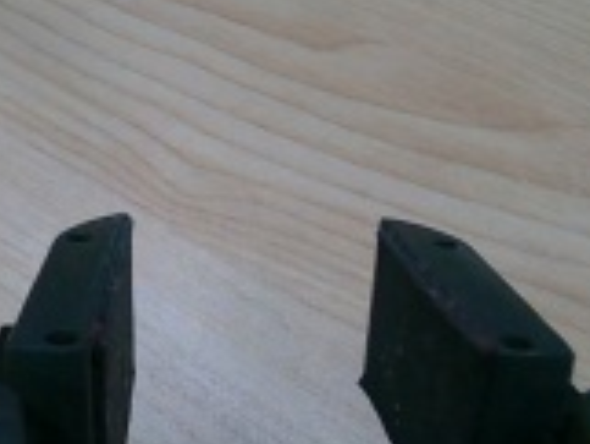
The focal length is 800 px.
The spot at (463, 339) is how far from the camera (cm)? No need to be exact.
=> 8
Verify: the spot at (573, 313) has smaller depth from the camera than the spot at (404, 368).
=> No.
What is the distance between the spot at (404, 368) and the spot at (42, 75), measured point to point (cm)? No need to be exact.
=> 13
How far does the camera sit from the spot at (558, 409) (cm)? No need to be exact.
=> 8
Depth reading at the spot at (188, 86) (cm)? No need to be exact.
=> 19
What's the distance from my viewpoint to the spot at (42, 75) (cm)? No need to be exact.
=> 19
Find the distance between the spot at (573, 313) and the spot at (463, 339). In cm, please. No need to be exact.
=> 9
